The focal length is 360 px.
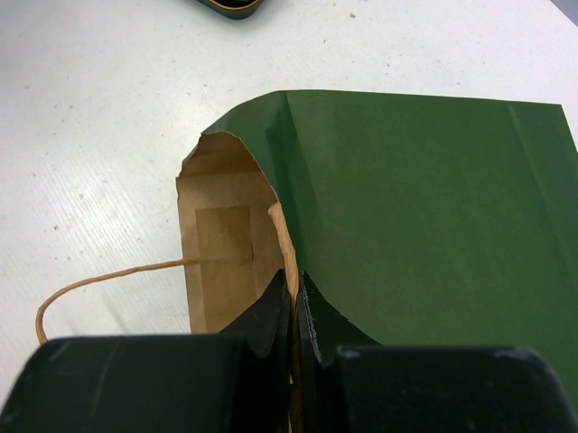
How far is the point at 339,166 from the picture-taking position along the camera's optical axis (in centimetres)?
18.3

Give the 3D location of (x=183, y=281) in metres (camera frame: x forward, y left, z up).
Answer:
(0.320, 0.101, -0.054)

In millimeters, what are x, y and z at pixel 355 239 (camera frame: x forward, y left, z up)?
(177, -29, -9)

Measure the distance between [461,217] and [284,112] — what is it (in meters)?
0.114

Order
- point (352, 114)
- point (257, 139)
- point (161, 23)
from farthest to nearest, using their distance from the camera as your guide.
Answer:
point (161, 23) > point (352, 114) > point (257, 139)

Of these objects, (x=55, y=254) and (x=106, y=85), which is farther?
(x=106, y=85)

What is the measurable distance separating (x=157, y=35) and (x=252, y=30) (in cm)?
10.1

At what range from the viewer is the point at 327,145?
0.602 feet

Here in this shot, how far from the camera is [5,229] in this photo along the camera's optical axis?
32.1 centimetres

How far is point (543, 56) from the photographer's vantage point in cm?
39.6

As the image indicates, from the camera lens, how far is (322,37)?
0.385 metres

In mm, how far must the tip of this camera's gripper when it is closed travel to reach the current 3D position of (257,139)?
54

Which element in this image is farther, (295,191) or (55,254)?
(55,254)

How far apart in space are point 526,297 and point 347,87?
266 millimetres

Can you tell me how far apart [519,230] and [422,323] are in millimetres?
90

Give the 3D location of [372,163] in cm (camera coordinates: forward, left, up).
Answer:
(19.0, -4.1, 3.1)

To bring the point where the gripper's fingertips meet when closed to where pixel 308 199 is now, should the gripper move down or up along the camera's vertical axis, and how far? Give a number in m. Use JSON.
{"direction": "up", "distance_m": 0.029}

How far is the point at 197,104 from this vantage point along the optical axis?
1.178 feet

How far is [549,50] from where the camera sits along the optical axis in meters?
0.398

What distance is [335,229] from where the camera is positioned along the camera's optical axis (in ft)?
0.574

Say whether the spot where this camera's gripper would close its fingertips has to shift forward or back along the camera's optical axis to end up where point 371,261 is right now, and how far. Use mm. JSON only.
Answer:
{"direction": "forward", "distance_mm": 27}

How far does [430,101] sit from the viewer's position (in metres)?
0.213

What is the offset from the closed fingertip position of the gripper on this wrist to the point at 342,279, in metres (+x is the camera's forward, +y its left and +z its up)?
(0.021, -0.024, -0.009)

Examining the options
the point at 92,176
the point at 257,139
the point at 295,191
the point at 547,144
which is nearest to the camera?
the point at 257,139

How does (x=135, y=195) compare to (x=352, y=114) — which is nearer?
(x=352, y=114)

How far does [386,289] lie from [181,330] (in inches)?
8.19

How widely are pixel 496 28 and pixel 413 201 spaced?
33.9 cm
